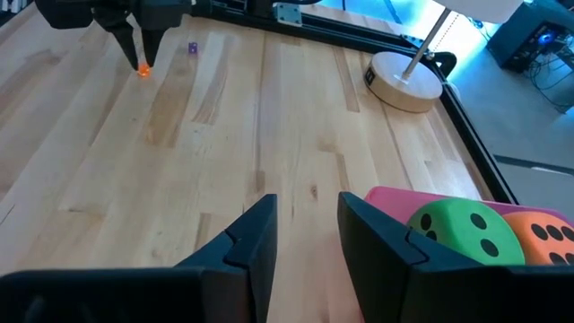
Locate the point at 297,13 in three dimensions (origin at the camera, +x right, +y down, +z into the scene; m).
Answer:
(0.025, -0.300, 0.600)

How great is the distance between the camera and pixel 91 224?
271 mm

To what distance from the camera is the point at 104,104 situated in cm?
36.5

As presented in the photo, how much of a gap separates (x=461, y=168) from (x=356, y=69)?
10.16 inches

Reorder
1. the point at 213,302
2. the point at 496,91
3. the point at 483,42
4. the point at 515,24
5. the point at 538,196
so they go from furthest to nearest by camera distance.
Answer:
the point at 483,42 > the point at 515,24 > the point at 496,91 > the point at 538,196 > the point at 213,302

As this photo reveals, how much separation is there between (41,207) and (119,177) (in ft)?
0.228

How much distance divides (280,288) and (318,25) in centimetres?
53.9

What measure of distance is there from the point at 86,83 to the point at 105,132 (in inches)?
3.67

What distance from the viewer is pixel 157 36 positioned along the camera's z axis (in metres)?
0.376

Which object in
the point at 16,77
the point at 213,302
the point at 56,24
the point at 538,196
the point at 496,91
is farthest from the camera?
the point at 496,91

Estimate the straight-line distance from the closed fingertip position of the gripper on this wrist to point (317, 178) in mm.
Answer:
262

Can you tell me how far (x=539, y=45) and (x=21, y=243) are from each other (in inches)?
154.20

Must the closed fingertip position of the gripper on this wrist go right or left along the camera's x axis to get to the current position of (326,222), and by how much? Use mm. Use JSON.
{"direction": "right", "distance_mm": 37}

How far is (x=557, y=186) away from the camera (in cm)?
192.4

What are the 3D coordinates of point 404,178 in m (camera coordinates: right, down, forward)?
(0.165, 0.025, 0.406)

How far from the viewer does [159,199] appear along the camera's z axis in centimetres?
30.3

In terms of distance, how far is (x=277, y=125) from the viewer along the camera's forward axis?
0.414 metres

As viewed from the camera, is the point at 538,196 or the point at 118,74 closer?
the point at 118,74

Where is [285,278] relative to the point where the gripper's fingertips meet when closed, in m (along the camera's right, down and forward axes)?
(-0.010, 0.096, 0.173)

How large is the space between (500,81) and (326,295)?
3.330 meters

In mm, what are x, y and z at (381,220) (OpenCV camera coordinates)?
(27, 17, 81)

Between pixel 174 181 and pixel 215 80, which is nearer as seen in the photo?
pixel 174 181

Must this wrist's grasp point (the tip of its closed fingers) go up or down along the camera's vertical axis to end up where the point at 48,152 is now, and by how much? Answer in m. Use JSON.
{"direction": "up", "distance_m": 0.026}

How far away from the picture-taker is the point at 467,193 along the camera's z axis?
41.7 centimetres

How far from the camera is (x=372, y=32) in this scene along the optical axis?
2.090ft

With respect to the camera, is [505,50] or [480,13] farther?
[505,50]

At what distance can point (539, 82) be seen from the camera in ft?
9.562
